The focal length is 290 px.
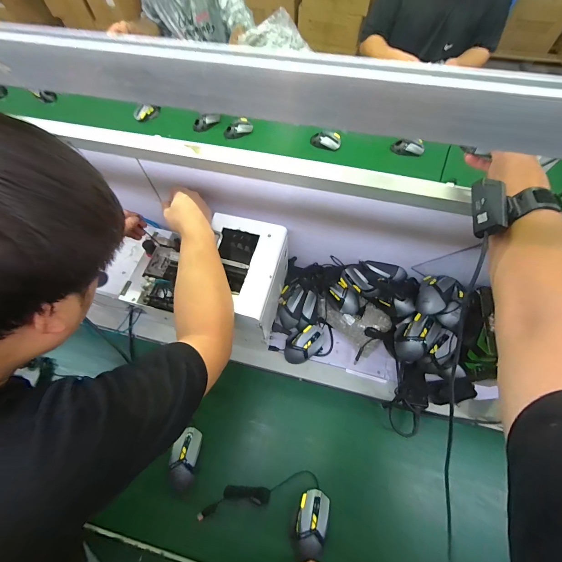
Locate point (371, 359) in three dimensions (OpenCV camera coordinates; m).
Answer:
(0.247, 0.215, 0.780)

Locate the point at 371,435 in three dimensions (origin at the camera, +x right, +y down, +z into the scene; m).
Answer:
(0.251, 0.429, 0.793)

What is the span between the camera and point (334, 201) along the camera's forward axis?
0.715 m

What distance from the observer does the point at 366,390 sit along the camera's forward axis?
2.453 feet

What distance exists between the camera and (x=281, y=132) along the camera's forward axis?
1180mm

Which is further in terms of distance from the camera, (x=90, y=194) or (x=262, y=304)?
(x=262, y=304)

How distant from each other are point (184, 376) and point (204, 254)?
22.3 centimetres

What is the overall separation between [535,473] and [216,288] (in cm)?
43.2

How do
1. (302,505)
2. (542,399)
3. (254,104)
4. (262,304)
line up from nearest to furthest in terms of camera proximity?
(254,104), (542,399), (262,304), (302,505)

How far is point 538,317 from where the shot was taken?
0.275m

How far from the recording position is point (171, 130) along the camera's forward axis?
1.279m

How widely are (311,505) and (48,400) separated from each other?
60.3 centimetres

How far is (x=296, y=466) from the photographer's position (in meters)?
0.890

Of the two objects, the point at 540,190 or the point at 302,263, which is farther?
the point at 302,263

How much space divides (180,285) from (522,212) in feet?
1.658

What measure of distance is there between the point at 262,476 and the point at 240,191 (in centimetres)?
87.5

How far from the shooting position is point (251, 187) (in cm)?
70.9

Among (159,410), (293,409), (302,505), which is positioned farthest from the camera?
(293,409)

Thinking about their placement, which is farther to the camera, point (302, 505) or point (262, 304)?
point (302, 505)

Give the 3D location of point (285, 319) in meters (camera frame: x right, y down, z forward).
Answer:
(0.012, 0.102, 0.763)

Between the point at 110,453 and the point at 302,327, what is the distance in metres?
0.533

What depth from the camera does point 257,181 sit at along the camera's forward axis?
0.705 meters

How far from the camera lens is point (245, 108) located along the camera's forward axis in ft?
0.387
